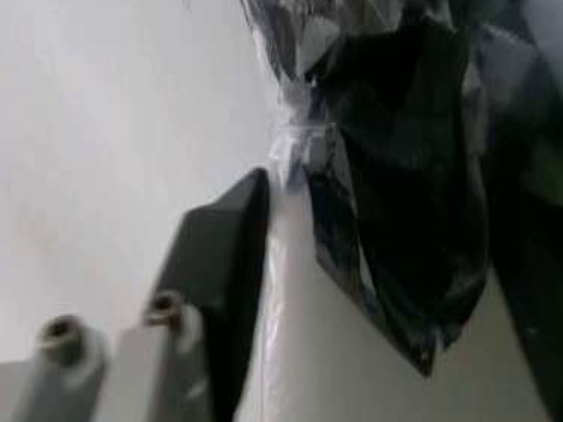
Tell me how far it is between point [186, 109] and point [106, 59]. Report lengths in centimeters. About 4.4 cm apart.
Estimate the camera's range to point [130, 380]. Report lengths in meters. Point [130, 380] sits about 0.076 m away.
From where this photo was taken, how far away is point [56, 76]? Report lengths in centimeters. About 24.4 cm from the camera.
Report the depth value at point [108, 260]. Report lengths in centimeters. Close to 29.5 cm.
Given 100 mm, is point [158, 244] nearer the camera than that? no
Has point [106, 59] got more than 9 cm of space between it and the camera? yes
